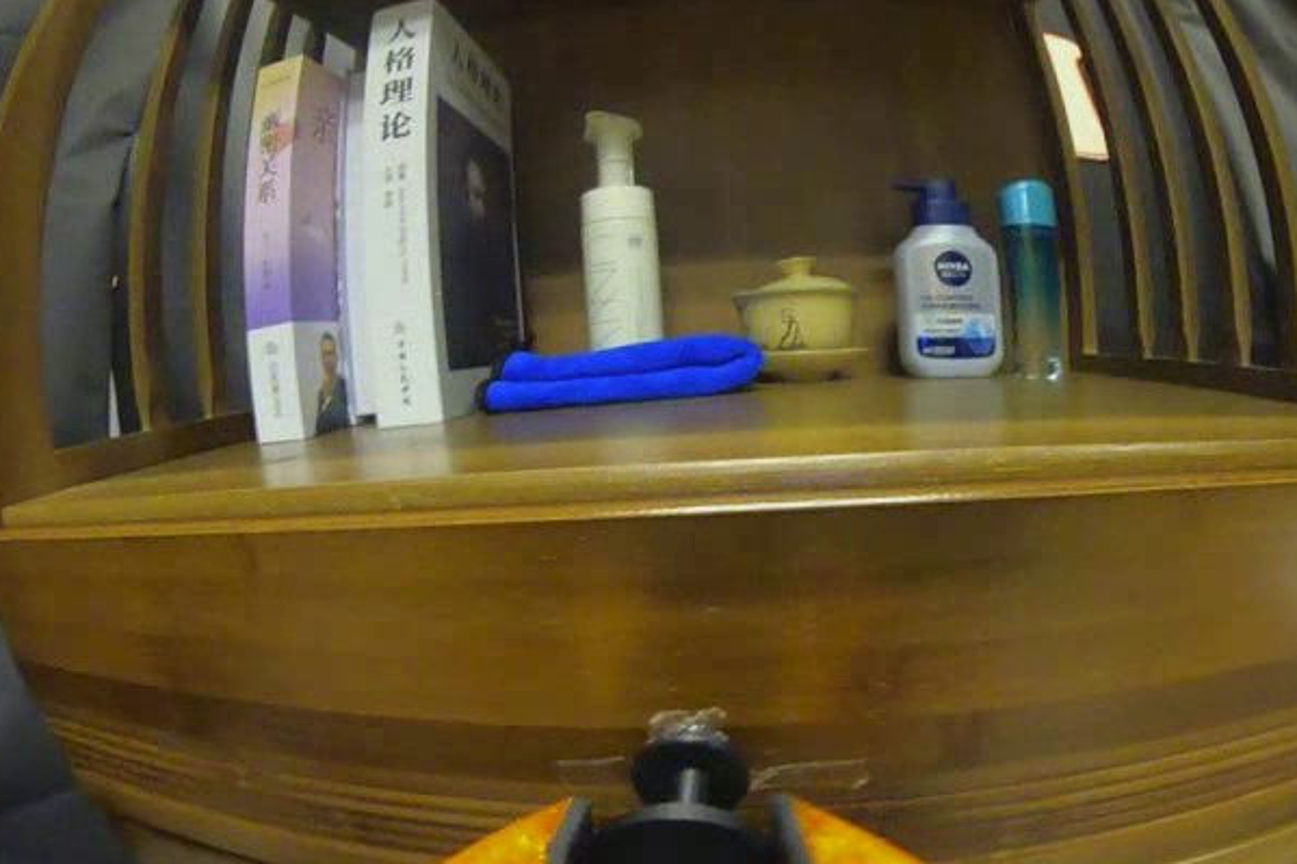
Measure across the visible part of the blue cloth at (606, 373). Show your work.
Actual span ≈ 13.0 cm
Edge pixels: (490, 383), (760, 360)
Span in the image = √((760 - 490)² + (383 - 360)²) = 271 px
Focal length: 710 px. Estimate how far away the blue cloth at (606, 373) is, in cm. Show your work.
Depth = focal length · actual span / span in the image = 710 · 13.0 / 271 = 34.1 cm
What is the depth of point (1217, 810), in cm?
15.6
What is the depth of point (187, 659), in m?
0.169
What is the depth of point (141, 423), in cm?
25.7
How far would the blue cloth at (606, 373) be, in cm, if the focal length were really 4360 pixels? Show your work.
Depth = focal length · actual span / span in the image = 4360 · 13.0 / 271 = 209.2 cm
